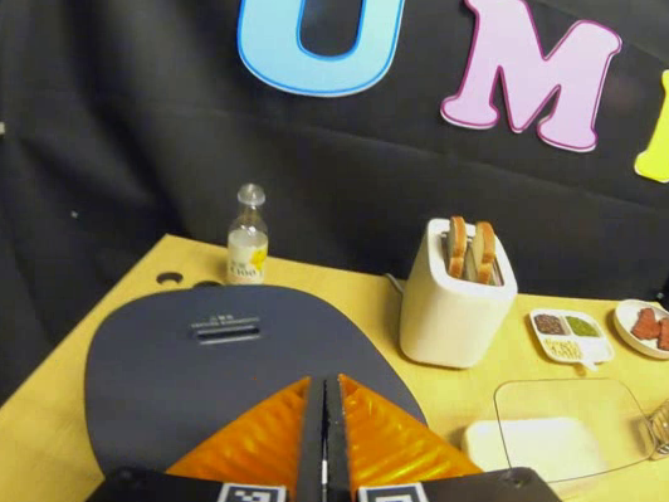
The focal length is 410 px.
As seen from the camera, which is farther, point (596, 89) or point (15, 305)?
point (15, 305)

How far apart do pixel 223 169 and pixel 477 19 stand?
0.555 metres

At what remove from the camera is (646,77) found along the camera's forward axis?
0.571 meters

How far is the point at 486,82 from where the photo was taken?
618mm

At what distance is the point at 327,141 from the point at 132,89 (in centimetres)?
37.5

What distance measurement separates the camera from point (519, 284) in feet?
2.765

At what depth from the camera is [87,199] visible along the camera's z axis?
2.345 ft

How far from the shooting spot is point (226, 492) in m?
0.075

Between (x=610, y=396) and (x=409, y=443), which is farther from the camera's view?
(x=610, y=396)

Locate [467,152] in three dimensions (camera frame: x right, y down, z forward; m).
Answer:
(0.247, -0.199, 0.691)

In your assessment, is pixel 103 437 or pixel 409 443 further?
pixel 103 437

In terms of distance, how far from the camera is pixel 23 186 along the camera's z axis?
647 millimetres

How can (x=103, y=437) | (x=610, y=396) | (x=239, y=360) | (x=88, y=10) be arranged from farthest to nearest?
1. (x=88, y=10)
2. (x=610, y=396)
3. (x=239, y=360)
4. (x=103, y=437)

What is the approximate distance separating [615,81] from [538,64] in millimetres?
191

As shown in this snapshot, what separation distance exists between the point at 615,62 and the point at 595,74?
0.064m

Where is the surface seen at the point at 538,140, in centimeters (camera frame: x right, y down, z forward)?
(39.5, -22.7, 67.2)

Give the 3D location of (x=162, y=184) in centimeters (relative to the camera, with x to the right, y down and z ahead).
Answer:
(-32.6, -13.6, 70.4)

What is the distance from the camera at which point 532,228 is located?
76.9cm

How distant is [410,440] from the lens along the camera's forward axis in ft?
0.362

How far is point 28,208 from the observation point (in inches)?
26.45

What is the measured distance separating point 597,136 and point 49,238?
3.899 feet

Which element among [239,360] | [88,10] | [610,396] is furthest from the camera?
[88,10]

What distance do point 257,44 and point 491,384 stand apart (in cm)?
72.1
